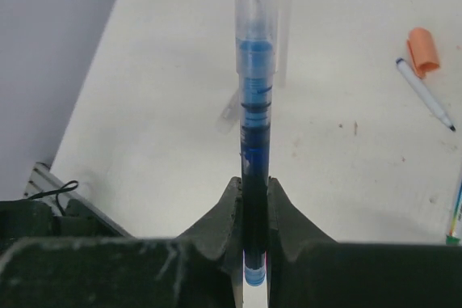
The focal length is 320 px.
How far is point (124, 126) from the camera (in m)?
0.551
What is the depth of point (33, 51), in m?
0.658
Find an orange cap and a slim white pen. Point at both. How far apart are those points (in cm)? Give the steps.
Orange cap: pixel (421, 44), depth ~ 28.8 cm
Slim white pen: pixel (437, 109), depth ~ 28.3 cm
Gap in the image plane ~ 6.2 cm
Depth gap = 28.8 - 28.3 = 0.5 cm
Total distance = sqrt(gap in the image plane**2 + depth gap**2) = sqrt(6.2**2 + 0.5**2) = 6.2 cm
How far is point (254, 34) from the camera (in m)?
0.083
